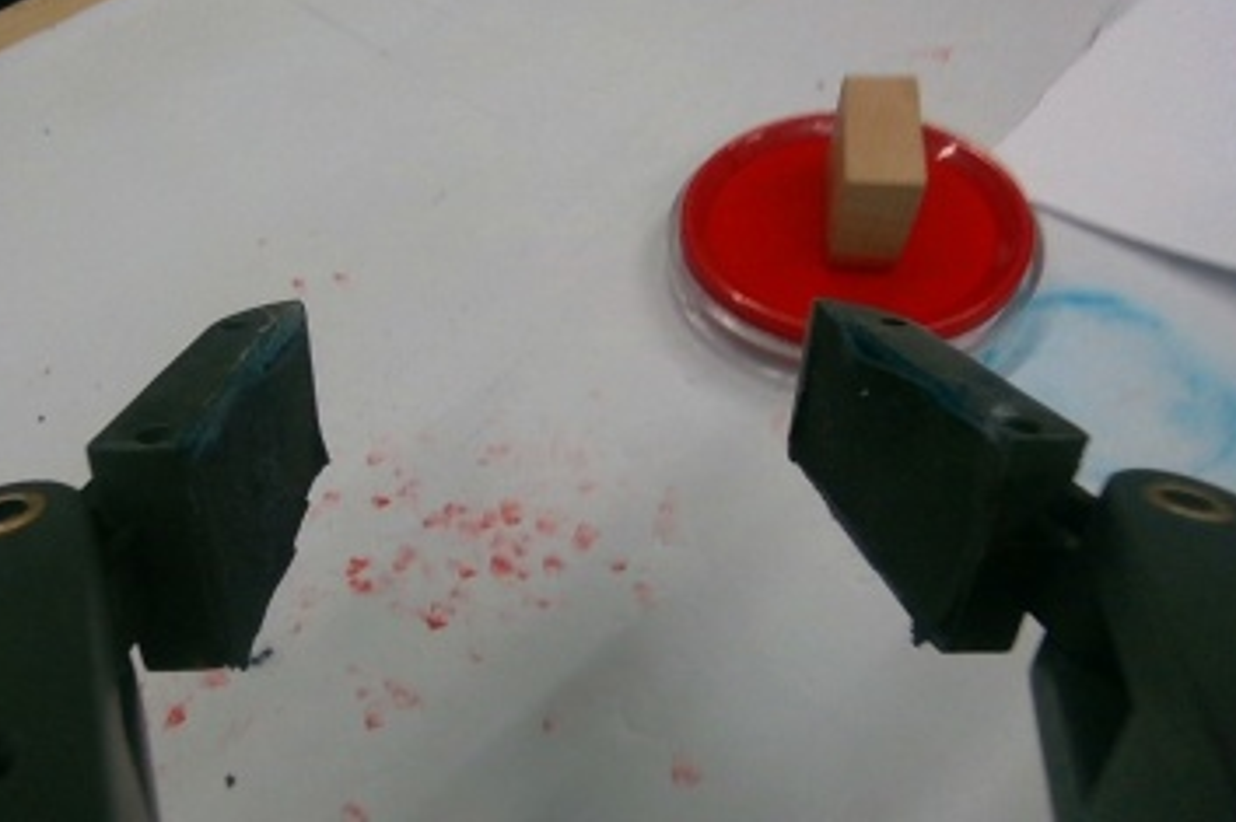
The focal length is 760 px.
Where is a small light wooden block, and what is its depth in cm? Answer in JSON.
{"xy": [877, 183], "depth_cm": 14.4}
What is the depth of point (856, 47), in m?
0.23
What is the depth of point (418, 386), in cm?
18.2
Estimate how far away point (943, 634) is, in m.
0.08
